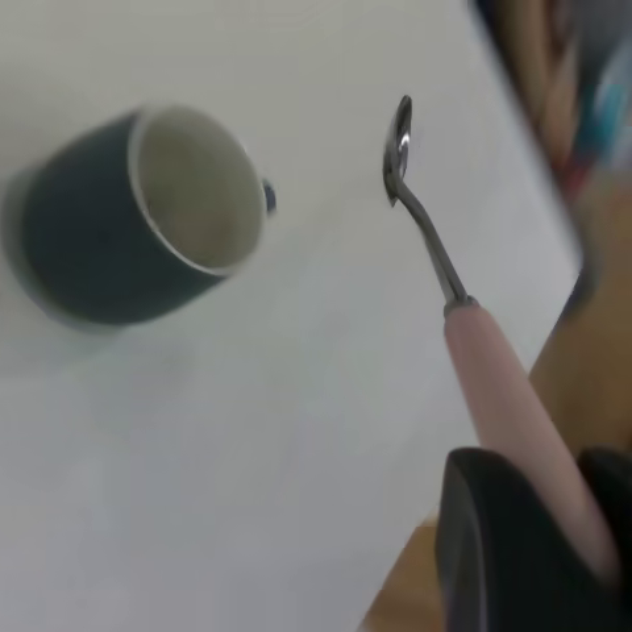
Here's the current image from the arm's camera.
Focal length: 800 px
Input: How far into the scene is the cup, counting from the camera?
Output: ~34.0 cm
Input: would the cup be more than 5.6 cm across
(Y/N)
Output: Y
